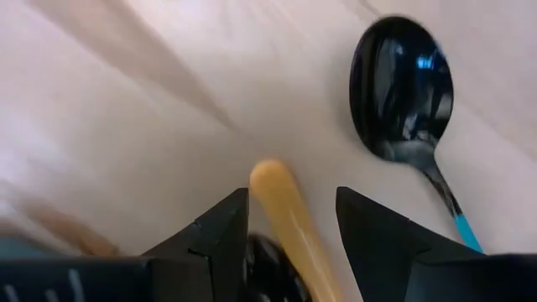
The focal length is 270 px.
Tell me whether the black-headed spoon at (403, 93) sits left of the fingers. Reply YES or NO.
NO
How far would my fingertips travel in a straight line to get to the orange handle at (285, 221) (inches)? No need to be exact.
1 in from the fingertips.
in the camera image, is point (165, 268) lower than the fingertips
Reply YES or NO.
YES.
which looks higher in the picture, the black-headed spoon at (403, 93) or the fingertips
The black-headed spoon at (403, 93) is higher in the picture.
